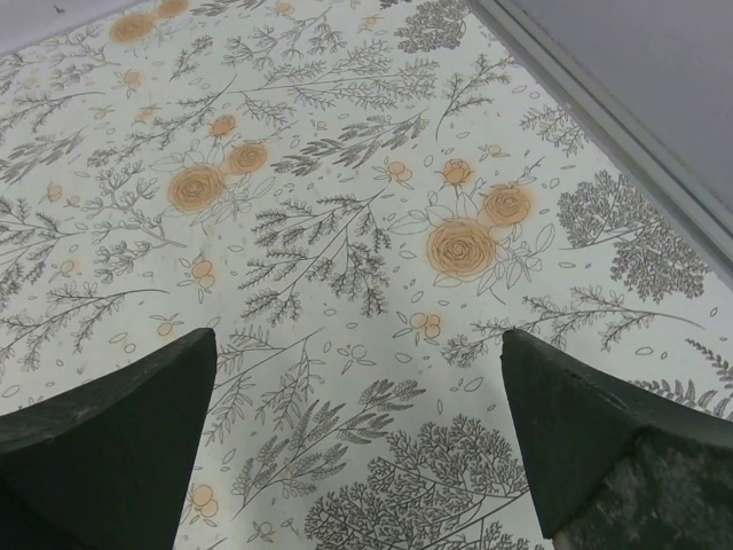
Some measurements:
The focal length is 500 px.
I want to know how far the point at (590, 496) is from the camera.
92 mm
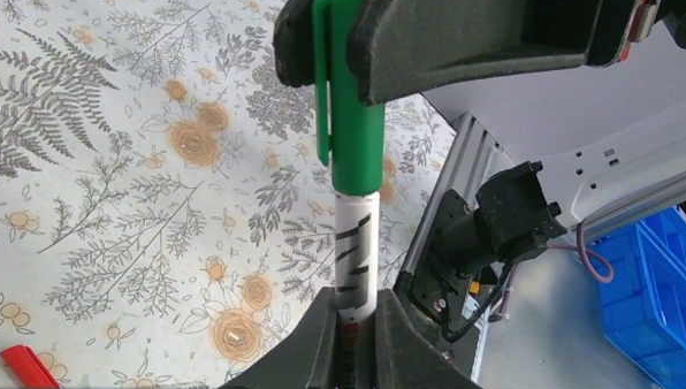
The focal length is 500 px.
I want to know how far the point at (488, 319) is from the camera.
578 mm
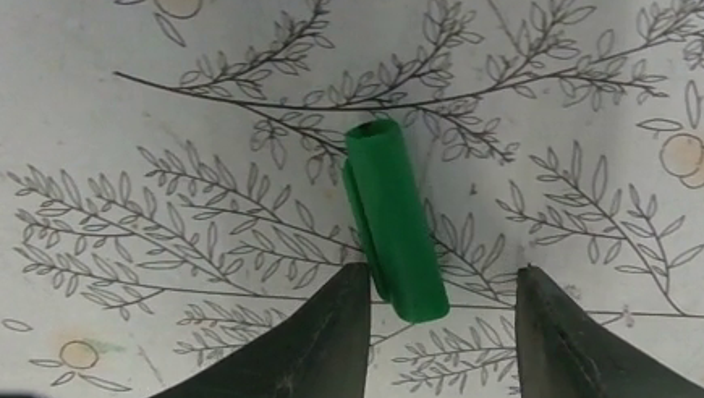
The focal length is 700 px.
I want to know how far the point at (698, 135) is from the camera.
133 mm
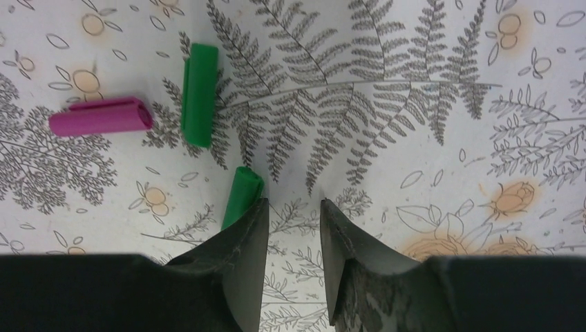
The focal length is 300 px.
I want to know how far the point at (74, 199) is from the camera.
152 mm
